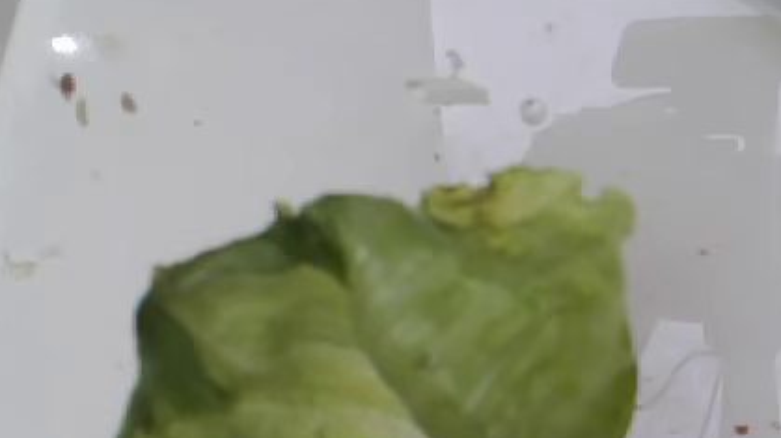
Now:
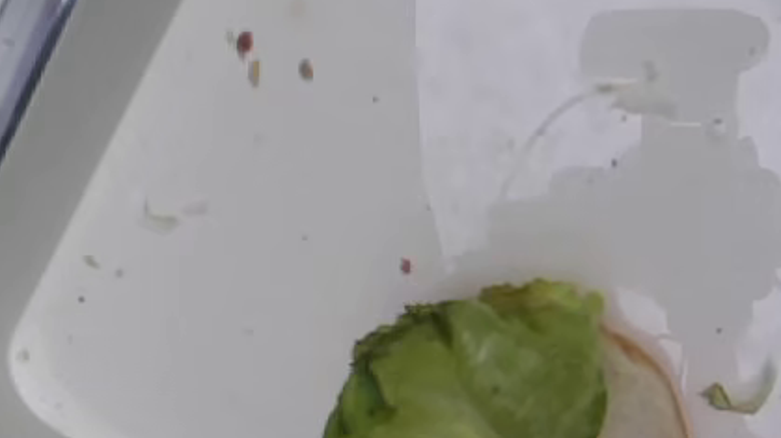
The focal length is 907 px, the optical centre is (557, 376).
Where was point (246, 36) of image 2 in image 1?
[68, 77]
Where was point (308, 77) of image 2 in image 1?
[132, 111]
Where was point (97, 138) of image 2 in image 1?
out of view
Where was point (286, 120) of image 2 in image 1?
[118, 153]
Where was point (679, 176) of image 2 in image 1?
[503, 160]
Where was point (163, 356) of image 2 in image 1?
[44, 402]
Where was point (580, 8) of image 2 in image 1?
[376, 2]
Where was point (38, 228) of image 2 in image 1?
out of view
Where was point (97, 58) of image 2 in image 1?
out of view
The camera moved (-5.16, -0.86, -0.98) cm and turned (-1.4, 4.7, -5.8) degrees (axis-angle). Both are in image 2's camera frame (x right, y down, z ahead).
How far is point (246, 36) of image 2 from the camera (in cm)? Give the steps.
In image 1: (68, 77)
Lens distortion: small
With the camera's turn undone = (68, 77) rotated by (1.4, -4.7, 5.8) degrees = (-1, -18)
Disparity in x = -1 - 246 = -247 px
Pixels from centre = -1 - 557 = -558 px
Depth = (focal length · move right - pixels from centre · move ahead) / disparity = (907 · (-5.16) - (-558) · (-0.98)) / (-247) = (-4680.12 - 546.84) / (-247) = -5226.96 / (-247) = 21.2 cm
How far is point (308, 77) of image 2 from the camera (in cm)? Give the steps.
In image 1: (132, 111)
Lens distortion: small
With the camera's turn undone = (132, 111) rotated by (1.4, -4.7, 5.8) degrees = (66, 27)
Disparity in x = 66 - 308 = -242 px
Pixels from centre = 66 - 557 = -491 px
Depth = (focal length · move right - pixels from centre · move ahead) / disparity = (907 · (-5.16) - (-491) · (-0.98)) / (-242) = (-4680.12 - 481.18) / (-242) = -5161.3 / (-242) = 21.3 cm
